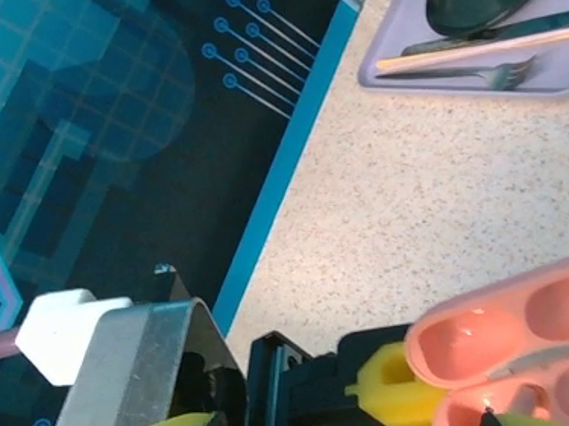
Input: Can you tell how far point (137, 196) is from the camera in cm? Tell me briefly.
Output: Looking through the camera, point (137, 196) is about 70 cm away.
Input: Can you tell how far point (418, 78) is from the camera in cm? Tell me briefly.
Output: Looking through the camera, point (418, 78) is about 59 cm away.
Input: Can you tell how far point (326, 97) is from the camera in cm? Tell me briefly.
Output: Looking through the camera, point (326, 97) is about 73 cm away.
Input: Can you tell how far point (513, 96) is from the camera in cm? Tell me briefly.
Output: Looking through the camera, point (513, 96) is about 47 cm away.
